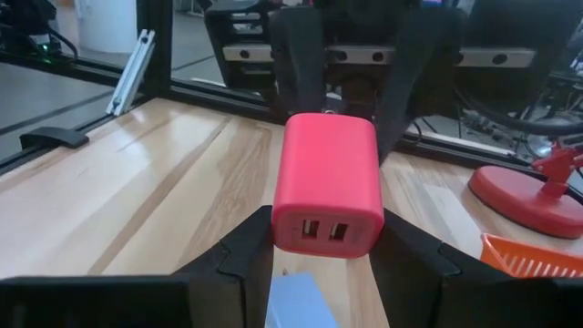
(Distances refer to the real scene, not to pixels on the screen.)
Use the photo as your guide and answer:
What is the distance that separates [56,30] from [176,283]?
68.4 cm

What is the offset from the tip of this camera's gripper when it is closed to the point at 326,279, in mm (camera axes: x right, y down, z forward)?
(17, 72, 129)

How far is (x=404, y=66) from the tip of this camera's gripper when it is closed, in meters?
0.081

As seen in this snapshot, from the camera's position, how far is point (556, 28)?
139 millimetres

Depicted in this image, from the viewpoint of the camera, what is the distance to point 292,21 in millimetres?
150

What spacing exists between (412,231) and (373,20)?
126 mm

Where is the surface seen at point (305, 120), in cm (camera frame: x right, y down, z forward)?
(0.5, -1.6, 10.4)

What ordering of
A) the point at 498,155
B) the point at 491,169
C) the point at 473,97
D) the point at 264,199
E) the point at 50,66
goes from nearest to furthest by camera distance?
the point at 473,97
the point at 264,199
the point at 491,169
the point at 50,66
the point at 498,155

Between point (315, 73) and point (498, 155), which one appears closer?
point (315, 73)

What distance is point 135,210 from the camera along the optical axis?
26.1 centimetres

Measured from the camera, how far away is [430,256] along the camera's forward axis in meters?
0.067

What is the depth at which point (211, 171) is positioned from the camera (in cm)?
34.3

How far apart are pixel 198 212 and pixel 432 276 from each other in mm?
244

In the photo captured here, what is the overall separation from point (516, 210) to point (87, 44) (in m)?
4.282

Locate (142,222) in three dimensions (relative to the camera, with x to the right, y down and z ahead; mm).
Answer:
(-127, 47, 249)

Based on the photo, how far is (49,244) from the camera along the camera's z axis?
211 mm

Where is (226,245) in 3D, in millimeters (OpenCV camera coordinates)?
(-16, 19, 73)

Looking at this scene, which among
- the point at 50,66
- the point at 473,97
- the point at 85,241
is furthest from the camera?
the point at 50,66

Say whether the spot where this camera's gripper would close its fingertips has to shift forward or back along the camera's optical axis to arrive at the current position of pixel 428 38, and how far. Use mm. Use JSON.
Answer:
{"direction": "forward", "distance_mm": 28}

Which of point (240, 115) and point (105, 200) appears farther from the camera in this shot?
point (240, 115)

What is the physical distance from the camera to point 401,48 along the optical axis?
0.458 feet

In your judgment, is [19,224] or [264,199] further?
[264,199]

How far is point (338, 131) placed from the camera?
101mm

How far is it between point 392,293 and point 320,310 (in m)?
0.113

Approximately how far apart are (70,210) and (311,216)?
9.83 inches

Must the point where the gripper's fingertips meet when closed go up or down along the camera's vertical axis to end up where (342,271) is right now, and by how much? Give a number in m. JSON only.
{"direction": "down", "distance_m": 0.070}

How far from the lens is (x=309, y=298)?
0.187 metres
